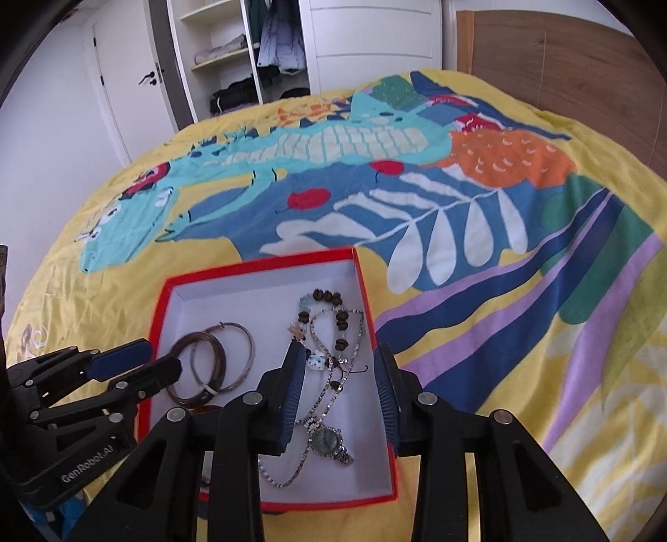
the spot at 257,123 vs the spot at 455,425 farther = spot at 257,123
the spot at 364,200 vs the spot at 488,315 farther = spot at 364,200
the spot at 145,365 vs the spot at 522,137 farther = spot at 522,137
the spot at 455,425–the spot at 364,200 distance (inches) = 11.7
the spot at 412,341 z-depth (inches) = 8.1
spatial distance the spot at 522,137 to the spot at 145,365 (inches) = 21.7
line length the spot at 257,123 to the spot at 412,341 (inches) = 32.0
